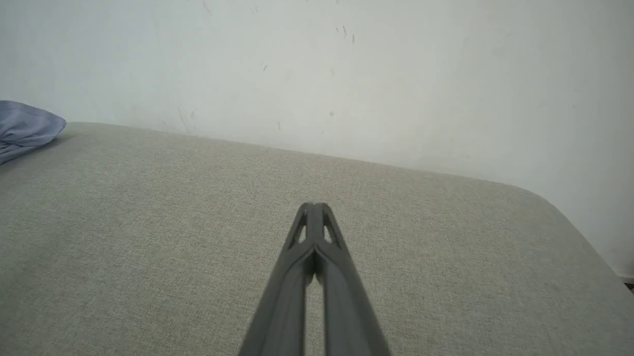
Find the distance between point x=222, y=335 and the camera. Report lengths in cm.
20.6 centimetres

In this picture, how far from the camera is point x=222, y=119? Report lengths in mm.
632 millimetres

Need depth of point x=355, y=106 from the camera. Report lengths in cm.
54.8 centimetres

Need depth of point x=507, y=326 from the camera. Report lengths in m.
0.231 metres

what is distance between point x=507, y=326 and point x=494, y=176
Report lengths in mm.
439 millimetres

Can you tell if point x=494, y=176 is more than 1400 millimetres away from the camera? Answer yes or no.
no

